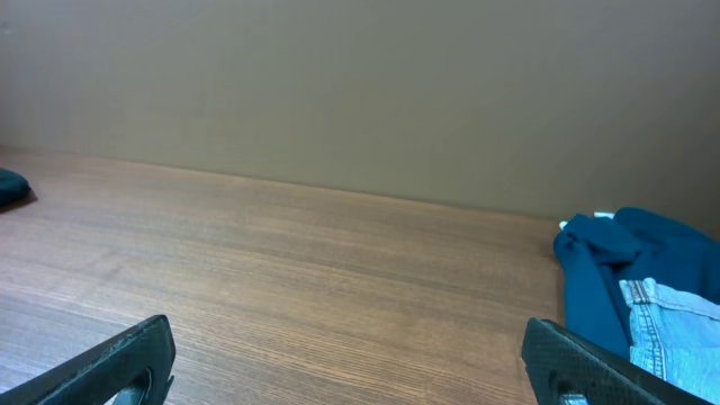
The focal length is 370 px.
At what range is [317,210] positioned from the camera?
0.583 meters

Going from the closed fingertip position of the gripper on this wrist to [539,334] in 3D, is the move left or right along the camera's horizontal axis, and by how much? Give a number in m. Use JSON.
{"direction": "right", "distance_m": 0.045}

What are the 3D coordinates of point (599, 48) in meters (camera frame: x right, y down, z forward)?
(0.317, -0.199, 0.473)

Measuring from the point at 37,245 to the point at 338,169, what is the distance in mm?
431

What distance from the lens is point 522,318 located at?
1.245 ft

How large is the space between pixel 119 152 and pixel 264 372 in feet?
2.140

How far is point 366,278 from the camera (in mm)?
429

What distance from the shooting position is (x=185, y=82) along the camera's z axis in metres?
0.642

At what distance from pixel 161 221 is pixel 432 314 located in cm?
40.5

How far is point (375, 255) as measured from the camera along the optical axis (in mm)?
475

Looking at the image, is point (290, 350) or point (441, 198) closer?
point (290, 350)

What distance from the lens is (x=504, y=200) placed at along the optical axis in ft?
1.942

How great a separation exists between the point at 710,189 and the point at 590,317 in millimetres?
344

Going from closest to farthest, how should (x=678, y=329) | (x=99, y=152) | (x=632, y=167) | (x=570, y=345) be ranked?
1. (x=570, y=345)
2. (x=678, y=329)
3. (x=632, y=167)
4. (x=99, y=152)

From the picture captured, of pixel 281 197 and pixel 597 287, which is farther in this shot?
pixel 281 197

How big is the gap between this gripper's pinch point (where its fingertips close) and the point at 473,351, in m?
0.285

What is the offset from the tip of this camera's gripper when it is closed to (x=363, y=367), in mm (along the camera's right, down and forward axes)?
(7, 109, 221)

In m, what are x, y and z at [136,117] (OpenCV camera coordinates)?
(-0.425, -0.162, 0.700)

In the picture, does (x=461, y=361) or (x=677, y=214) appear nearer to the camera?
(x=461, y=361)

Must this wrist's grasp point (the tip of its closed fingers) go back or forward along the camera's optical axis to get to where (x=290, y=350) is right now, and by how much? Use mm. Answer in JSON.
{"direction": "forward", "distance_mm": 234}

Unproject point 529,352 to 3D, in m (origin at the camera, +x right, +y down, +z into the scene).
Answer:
(0.045, 0.039, 0.094)

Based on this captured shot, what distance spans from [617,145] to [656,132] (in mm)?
48

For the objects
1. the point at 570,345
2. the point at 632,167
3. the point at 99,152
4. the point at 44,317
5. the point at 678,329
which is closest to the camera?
the point at 570,345

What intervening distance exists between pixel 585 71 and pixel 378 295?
40.7 centimetres

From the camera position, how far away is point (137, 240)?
482 mm

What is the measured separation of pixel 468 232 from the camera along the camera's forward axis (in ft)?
1.780

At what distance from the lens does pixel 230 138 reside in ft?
2.197
